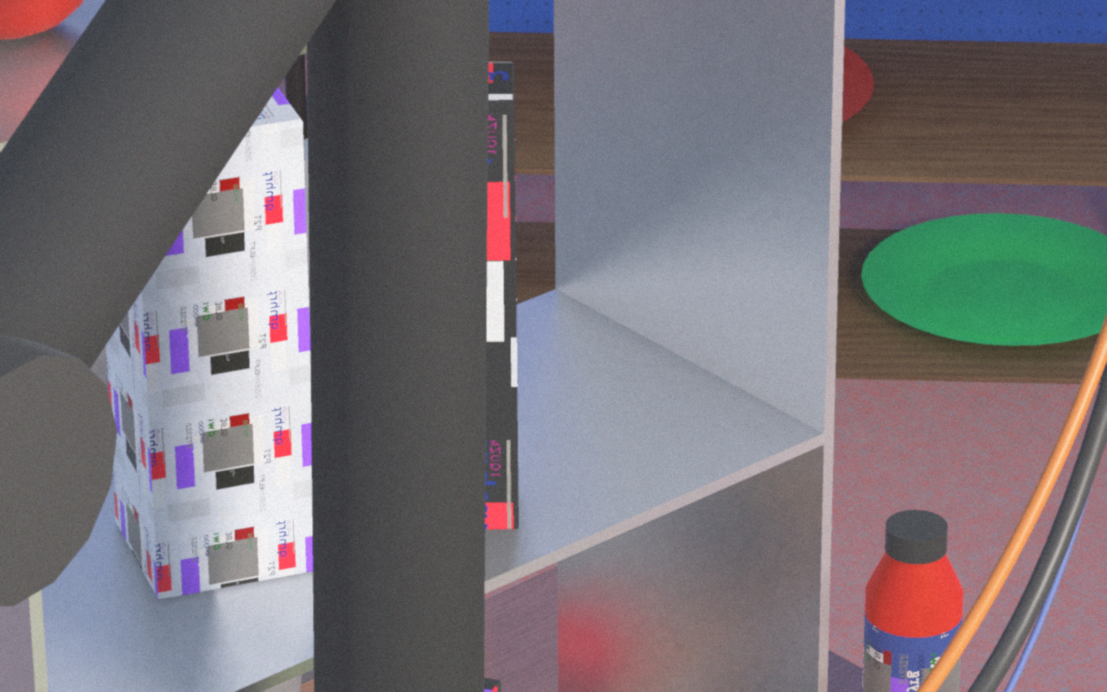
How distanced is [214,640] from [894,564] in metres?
0.484

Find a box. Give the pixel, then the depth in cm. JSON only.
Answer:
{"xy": [222, 381], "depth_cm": 189.6}

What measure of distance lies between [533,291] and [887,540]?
203.0cm

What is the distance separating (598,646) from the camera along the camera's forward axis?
2237 mm

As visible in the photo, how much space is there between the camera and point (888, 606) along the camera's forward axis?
2.286m

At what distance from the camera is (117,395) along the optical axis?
194.2cm

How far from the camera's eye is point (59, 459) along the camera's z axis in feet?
4.993

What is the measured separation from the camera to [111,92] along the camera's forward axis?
155.6 cm

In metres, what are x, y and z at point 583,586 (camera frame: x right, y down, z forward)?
(0.014, 0.113, 2.231)

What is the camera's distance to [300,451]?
1.923m

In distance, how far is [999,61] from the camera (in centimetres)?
427.1

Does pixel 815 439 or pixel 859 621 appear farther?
pixel 859 621

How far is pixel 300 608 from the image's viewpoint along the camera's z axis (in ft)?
6.319

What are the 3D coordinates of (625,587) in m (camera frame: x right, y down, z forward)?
(0.034, 0.112, 2.204)

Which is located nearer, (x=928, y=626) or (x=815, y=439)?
(x=815, y=439)

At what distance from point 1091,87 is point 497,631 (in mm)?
1898

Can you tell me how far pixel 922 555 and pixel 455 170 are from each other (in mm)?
634

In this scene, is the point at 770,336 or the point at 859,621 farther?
the point at 859,621
